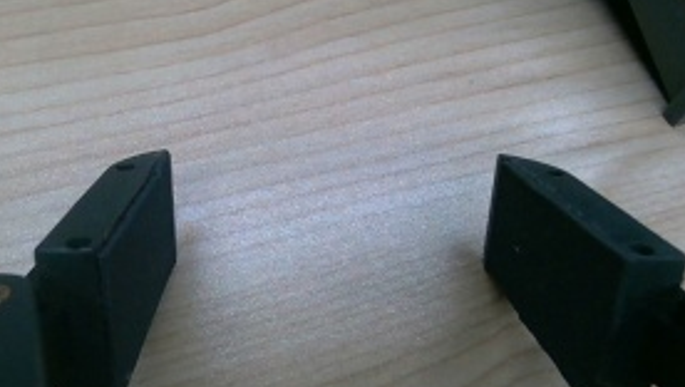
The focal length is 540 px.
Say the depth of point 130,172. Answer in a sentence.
Its depth is about 3.2 inches.

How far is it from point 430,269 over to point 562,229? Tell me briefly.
Estimated: 1.5 inches.

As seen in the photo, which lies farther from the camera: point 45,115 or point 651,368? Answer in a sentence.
Point 45,115 lies farther out.

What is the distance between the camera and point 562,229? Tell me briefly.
Roughly 3.1 inches from the viewpoint.

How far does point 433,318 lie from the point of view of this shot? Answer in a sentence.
Its depth is about 4.3 inches.

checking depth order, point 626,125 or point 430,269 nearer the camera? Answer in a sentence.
Point 430,269 is nearer the lens.

